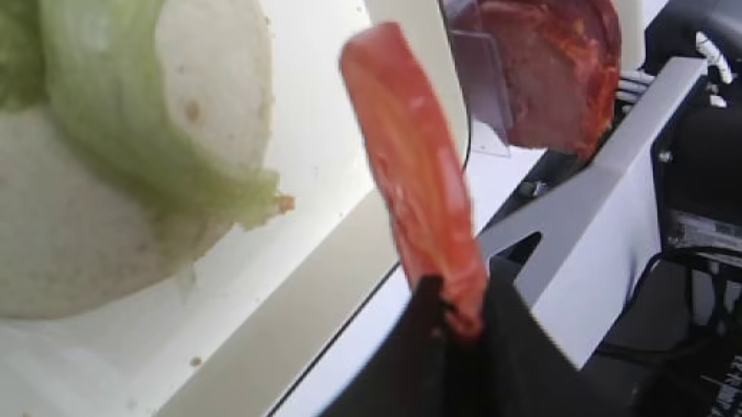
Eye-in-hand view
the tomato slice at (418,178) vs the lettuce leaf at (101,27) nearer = the tomato slice
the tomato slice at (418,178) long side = 5.1 cm
